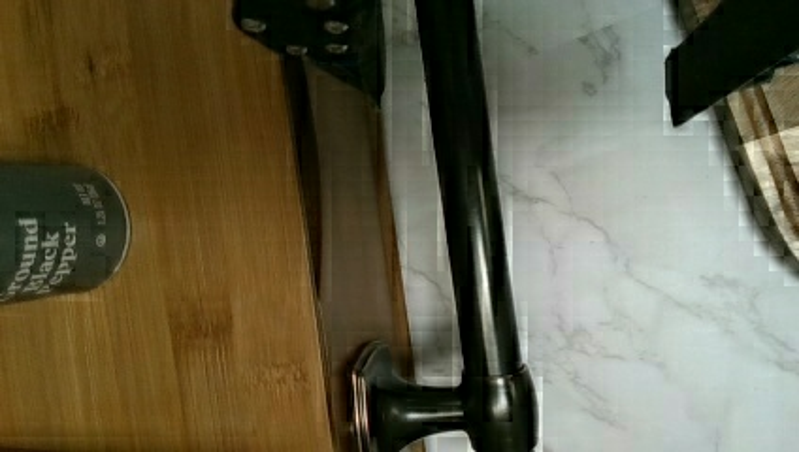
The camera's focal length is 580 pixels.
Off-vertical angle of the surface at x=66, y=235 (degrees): 5
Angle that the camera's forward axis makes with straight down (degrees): 12
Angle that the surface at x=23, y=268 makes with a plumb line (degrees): 1
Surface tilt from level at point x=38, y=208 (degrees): 89
